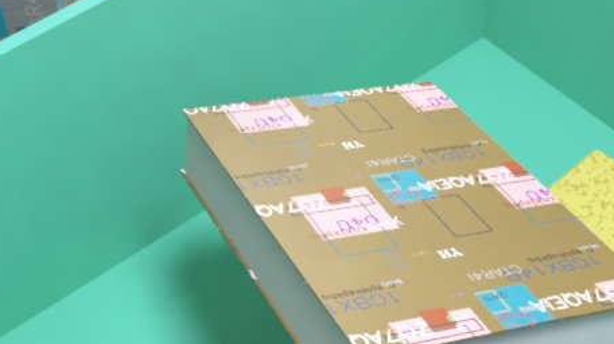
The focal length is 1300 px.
**Question:** The spot at (x=287, y=118) is less than 10 inches from camera, true?
(1) Yes (2) No
**Answer:** 2

**Question:** How far do you reckon the book near (x=412, y=251) is from the spot at (x=32, y=237)?
(1) 8.9 inches (2) 14.7 inches
**Answer:** 1

**Question:** Give me the range from the camera to the book near (x=412, y=251).
(1) 10.5 inches (2) 33.7 inches (3) 5.8 inches (4) 18.8 inches
**Answer:** 4

**Question:** How big is the depth gap between the spot at (x=508, y=7) and the spot at (x=23, y=196)?
(1) 5.9 inches (2) 1.0 inches (3) 3.2 inches (4) 1.8 inches
**Answer:** 1

**Question:** Say the depth of the spot at (x=344, y=176).
(1) 49.4 inches (2) 31.8 inches (3) 20.5 inches (4) 76.7 inches
**Answer:** 3

**Question:** between the spot at (x=470, y=184) and the spot at (x=32, y=237) which is further from camera
(1) the spot at (x=32, y=237) (2) the spot at (x=470, y=184)
**Answer:** 1

**Question:** What distance separates the spot at (x=198, y=298) from the camera?
(1) 41.4 inches (2) 26.2 inches (3) 16.6 inches (4) 65.3 inches
**Answer:** 2

